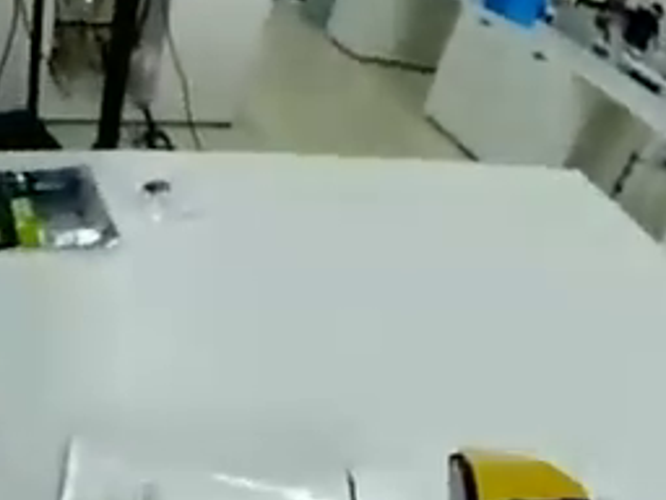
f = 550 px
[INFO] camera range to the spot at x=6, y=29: 5 ft
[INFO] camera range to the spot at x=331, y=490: 1 ft
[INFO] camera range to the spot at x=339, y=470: 1 ft
